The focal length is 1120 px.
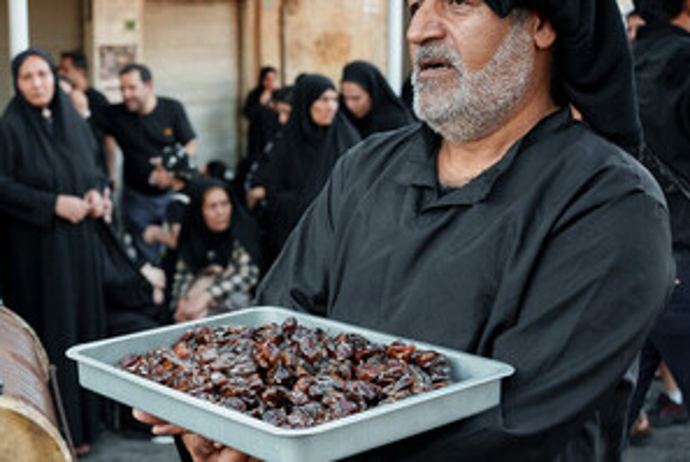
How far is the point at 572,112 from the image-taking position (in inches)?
91.7

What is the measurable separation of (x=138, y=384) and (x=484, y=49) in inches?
34.8

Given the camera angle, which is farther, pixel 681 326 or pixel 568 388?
pixel 681 326

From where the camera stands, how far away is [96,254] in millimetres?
6347

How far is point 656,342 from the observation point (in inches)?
169

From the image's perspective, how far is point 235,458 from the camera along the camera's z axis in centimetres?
189

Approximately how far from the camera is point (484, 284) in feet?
6.72

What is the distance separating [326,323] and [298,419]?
40 centimetres

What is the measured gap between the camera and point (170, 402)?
1789 mm

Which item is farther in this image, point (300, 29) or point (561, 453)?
point (300, 29)

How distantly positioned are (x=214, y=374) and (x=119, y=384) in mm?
165

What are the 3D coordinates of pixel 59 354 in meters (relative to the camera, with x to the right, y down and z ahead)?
(-1.61, 0.69, 6.15)

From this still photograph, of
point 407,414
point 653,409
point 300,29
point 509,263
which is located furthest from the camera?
point 300,29

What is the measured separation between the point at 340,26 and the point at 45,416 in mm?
10728

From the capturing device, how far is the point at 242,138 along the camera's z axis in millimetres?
12709

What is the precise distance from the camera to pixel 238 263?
6.81 m

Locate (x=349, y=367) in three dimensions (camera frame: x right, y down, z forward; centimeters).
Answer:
(1, 23, 191)

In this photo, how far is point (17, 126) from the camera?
6.12 meters

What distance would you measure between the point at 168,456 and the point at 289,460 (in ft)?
14.8

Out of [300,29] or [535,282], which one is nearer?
[535,282]

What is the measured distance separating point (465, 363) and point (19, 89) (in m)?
4.81

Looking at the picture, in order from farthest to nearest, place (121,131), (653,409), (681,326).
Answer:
(121,131)
(653,409)
(681,326)

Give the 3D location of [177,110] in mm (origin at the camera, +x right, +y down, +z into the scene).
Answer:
(-1318, -952, 8837)
